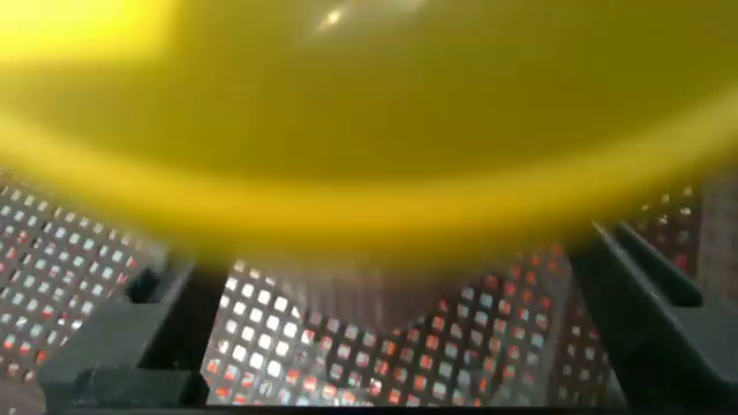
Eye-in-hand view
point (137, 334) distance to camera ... 7.4 centimeters
